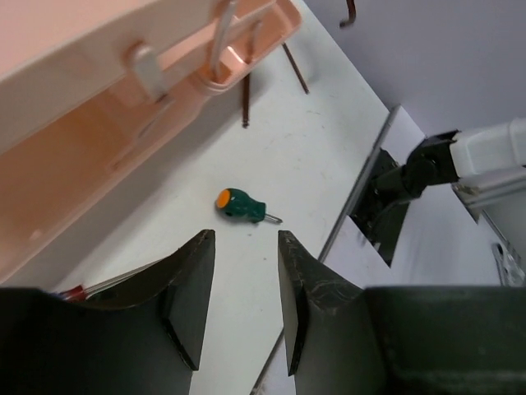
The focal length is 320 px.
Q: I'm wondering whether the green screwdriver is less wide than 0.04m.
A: Yep.
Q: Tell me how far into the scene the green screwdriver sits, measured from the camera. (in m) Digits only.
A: 0.367
